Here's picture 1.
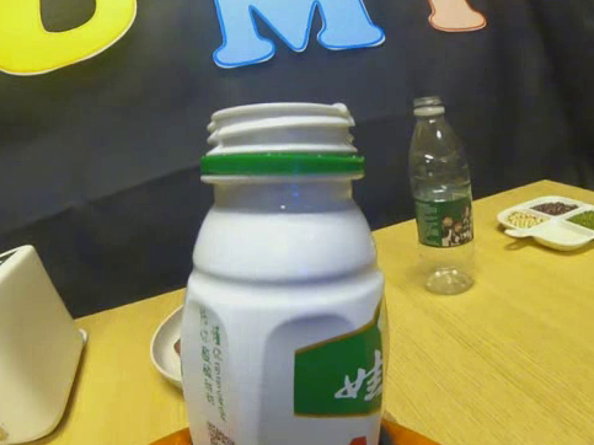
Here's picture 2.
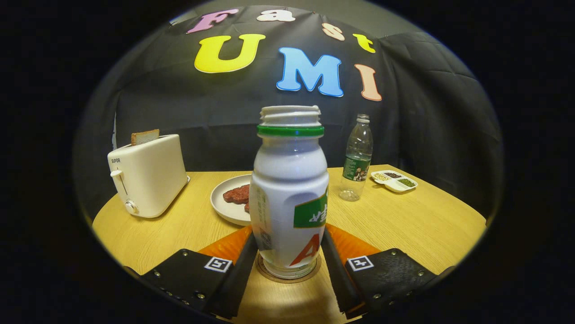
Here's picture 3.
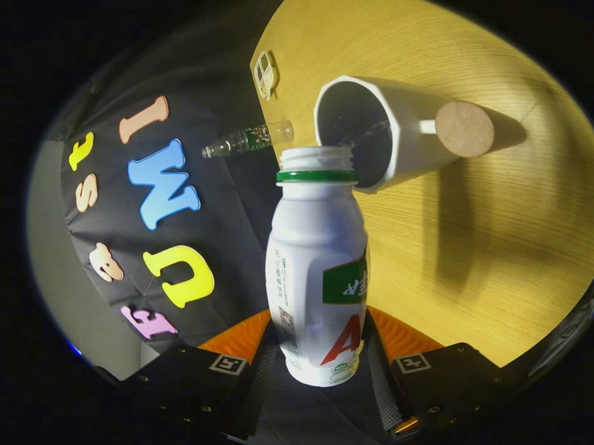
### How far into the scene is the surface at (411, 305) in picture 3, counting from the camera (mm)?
260 mm

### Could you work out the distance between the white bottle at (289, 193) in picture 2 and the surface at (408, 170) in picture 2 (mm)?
1094 mm

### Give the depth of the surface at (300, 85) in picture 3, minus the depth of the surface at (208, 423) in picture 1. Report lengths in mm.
213 mm

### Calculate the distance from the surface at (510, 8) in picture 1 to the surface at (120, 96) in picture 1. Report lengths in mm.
926 mm

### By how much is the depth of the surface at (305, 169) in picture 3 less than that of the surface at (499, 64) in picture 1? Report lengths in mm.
693 mm

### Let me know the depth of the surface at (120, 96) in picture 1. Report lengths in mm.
579 mm

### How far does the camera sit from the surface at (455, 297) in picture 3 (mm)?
167 mm

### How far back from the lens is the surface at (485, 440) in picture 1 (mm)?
189 mm

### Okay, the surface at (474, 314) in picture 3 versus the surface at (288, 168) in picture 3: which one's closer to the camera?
The surface at (288, 168) in picture 3

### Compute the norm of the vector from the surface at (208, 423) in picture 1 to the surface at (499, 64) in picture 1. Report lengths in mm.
987 mm

